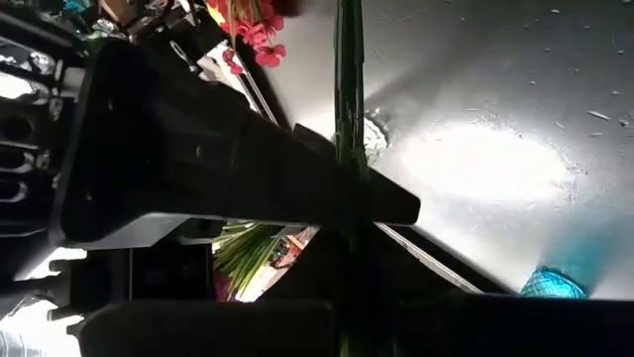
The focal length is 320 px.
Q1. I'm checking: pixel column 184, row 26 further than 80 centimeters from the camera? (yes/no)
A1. No

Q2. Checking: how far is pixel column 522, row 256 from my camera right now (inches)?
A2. 15.4 inches

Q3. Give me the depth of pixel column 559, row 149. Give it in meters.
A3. 0.237 meters

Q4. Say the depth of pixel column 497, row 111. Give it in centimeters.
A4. 25.4 centimeters

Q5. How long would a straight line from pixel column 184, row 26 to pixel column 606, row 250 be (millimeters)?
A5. 537 millimeters

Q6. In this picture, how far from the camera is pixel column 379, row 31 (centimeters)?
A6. 28.5 centimeters

